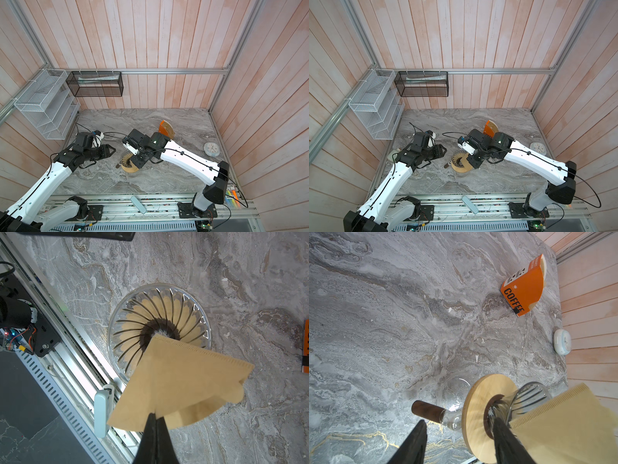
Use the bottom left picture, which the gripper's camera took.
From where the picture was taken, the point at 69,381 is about 32.9 cm away.
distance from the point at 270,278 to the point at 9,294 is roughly 61.6 cm
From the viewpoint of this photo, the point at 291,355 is 29.4 cm away.
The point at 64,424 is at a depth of 33.3 cm.
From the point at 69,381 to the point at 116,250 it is 32.4 cm.
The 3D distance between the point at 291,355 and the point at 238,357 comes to 11.7 cm.
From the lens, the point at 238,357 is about 30.2 cm away.
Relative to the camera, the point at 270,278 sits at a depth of 28.8 cm.
